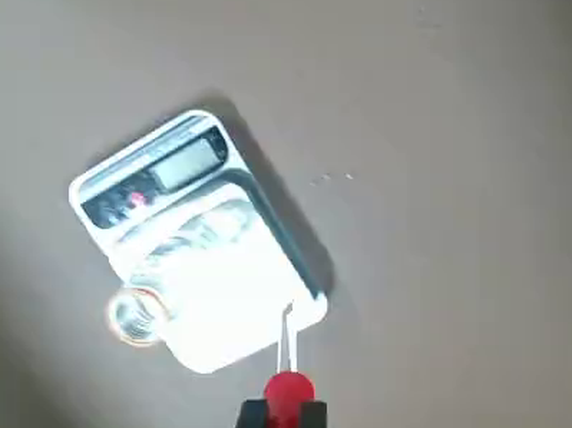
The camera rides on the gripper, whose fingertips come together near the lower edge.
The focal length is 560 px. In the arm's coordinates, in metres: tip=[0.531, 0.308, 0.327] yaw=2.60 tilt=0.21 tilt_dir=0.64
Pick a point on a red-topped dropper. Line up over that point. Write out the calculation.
Red-topped dropper: at (287, 395)
Where the gripper would land: (338, 181)
Error right in the image ≈ -0.001 m
Error up in the image ≈ 0.007 m (as if seen from straight overhead; perspective puts the point's pixel below the landing spot)
Image right, in the arm's axes = (cos(yaw), sin(yaw)) = (cos(2.60), sin(2.60)) = (-0.857, 0.516)
Image up, in the arm's axes = (-sin(yaw), cos(yaw)) = (-0.516, -0.857)
Move = error right × image right + error up × image up = -0.001 × (-0.857, 0.516) + 0.007 × (-0.516, -0.857) = (-0.003, -0.007) m
Target = tip + move = (0.531, 0.308) + (-0.003, -0.007) = (0.528, 0.301) m
Length of the move = √((-0.003)² + (-0.007)²) = 0.008 m
Lined up already (within 0.02 m)? 0.008 < 0.02, so yes
